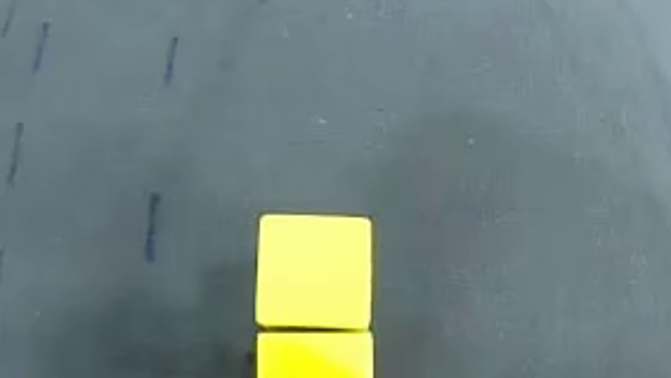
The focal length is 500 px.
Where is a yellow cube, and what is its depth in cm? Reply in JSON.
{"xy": [313, 256], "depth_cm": 13.4}
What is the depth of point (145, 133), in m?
0.235
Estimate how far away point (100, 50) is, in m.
0.245
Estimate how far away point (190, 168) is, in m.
0.232
